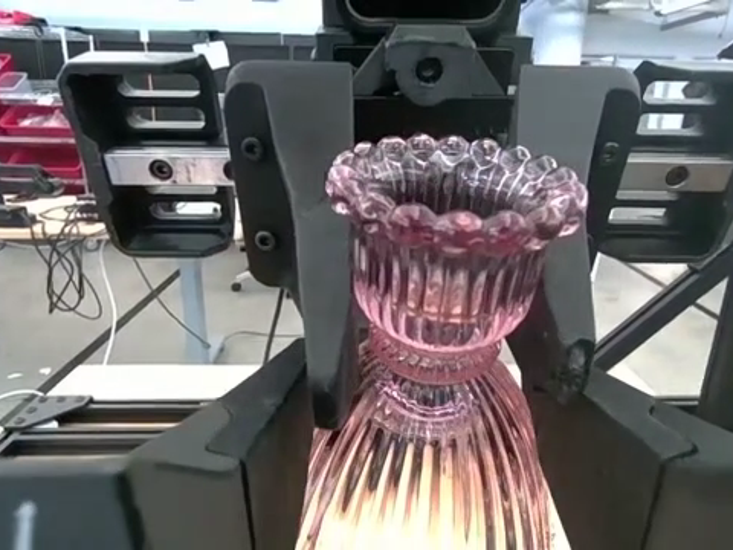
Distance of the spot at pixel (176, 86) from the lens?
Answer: About 0.13 m from the camera.
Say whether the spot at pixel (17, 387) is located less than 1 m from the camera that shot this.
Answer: no
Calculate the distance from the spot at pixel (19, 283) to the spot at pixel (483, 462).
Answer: Roughly 4.07 m in a straight line.
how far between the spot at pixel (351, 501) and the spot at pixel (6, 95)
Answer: Close to 5.19 m.
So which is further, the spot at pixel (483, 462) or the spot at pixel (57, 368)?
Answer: That would be the spot at pixel (57, 368).
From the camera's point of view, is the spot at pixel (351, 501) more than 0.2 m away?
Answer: no
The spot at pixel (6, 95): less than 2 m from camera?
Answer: no
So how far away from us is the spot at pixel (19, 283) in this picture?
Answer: 3.39 m.
